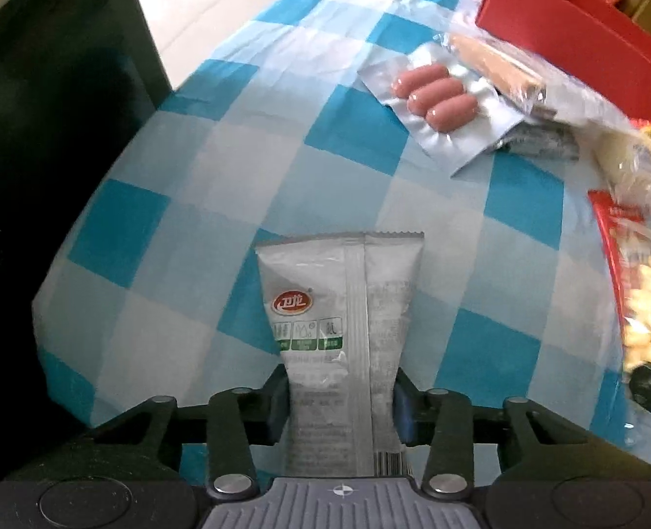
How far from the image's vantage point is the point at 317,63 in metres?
0.231

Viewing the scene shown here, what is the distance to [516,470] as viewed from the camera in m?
0.056

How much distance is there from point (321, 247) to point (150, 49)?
199mm

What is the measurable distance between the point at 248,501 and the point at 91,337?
0.543ft

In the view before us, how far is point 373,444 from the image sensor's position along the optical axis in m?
0.125

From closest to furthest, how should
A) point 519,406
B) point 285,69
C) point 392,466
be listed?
1. point 519,406
2. point 392,466
3. point 285,69

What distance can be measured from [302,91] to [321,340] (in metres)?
0.166

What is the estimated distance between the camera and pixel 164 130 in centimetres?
21.1

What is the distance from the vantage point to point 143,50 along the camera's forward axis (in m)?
0.199

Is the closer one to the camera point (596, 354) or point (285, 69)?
point (596, 354)

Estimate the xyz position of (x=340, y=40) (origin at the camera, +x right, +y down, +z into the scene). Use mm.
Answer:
(9, -172, 243)

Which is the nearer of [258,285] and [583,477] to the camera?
[583,477]

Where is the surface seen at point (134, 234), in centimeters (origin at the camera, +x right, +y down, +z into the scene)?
(-10.9, -1.9, 18.8)

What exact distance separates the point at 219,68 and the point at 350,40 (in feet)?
0.329

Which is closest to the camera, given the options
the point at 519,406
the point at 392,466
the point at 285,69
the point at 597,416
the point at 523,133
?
the point at 519,406

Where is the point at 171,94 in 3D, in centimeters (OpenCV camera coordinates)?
(-10.9, -12.2, 22.3)

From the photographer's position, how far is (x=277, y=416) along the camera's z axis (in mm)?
107

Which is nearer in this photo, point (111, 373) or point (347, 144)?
point (111, 373)

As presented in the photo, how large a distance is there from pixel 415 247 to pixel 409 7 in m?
0.267

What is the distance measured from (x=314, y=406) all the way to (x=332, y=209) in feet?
0.347

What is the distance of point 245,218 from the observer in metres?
0.192

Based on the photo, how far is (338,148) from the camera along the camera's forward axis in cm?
20.7

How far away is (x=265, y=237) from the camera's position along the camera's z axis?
0.620 ft
